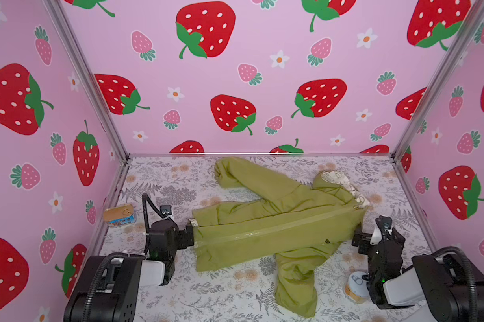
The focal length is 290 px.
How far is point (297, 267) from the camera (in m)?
0.902
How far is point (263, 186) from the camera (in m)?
1.087
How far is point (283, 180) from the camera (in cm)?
115.4
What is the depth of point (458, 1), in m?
0.825
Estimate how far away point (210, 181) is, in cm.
115.6
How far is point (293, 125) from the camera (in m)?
1.169
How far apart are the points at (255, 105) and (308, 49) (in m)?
0.270
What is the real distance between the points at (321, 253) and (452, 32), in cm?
80.0
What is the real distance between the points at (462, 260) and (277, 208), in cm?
57.7
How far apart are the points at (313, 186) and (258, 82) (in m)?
0.446
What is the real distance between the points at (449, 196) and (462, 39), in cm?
49.0
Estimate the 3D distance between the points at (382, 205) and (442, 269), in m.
0.596
